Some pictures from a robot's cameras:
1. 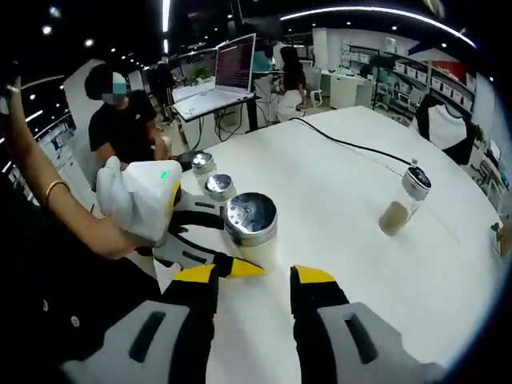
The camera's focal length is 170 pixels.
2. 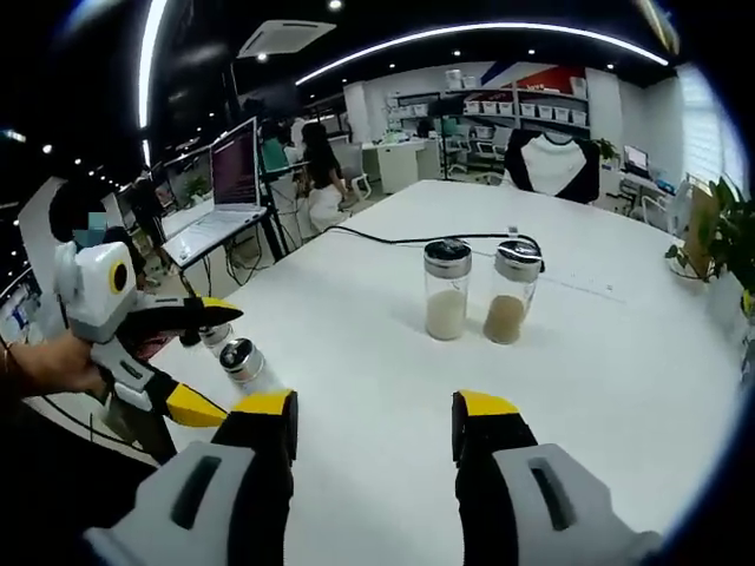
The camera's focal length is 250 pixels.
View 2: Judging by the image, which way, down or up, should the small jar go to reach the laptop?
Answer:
up
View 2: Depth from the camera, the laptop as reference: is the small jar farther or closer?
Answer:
closer
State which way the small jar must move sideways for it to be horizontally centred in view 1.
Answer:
left
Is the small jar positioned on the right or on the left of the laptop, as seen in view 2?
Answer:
right
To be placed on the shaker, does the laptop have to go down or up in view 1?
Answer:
down
